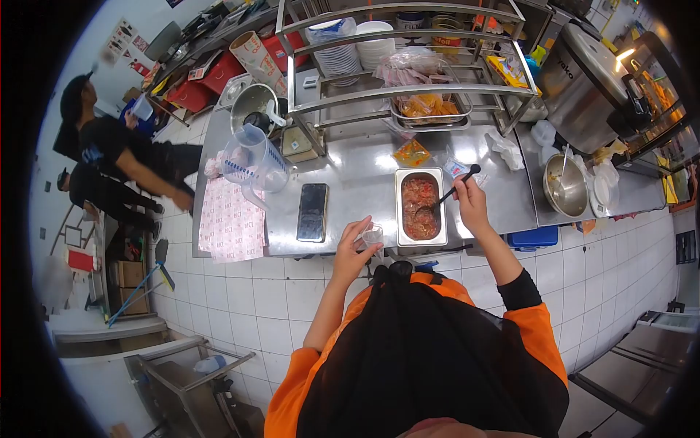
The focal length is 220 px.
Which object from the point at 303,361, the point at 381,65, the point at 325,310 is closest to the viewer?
the point at 303,361

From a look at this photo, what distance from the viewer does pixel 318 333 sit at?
0.419m

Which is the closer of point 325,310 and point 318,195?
point 325,310

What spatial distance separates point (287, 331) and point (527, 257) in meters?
1.779

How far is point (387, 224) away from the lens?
23.95 inches

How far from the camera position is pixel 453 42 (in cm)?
145.9

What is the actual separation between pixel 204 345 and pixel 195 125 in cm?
250.0

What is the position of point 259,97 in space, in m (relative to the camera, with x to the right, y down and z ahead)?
(-0.351, -0.375, 0.563)

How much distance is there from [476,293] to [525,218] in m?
0.995

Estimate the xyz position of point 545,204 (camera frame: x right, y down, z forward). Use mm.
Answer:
(531, -39, 531)

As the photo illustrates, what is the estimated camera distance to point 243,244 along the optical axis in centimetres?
61.4

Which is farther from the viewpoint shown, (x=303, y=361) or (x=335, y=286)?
(x=335, y=286)

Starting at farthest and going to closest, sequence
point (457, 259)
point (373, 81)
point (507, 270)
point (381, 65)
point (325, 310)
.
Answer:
point (457, 259) > point (373, 81) > point (381, 65) > point (325, 310) > point (507, 270)

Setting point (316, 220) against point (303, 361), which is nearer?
point (303, 361)

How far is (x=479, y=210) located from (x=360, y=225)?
23.7 centimetres

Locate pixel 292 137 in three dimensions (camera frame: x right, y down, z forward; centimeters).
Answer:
(-23.4, -23.5, 59.7)

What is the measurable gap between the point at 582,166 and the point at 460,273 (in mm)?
1015

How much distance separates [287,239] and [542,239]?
106.3 centimetres

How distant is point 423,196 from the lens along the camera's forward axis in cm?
52.4

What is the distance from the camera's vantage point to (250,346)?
1423 millimetres

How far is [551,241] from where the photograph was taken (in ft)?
2.691

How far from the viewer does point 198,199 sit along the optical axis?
2.205 feet

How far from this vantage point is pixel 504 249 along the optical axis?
384mm
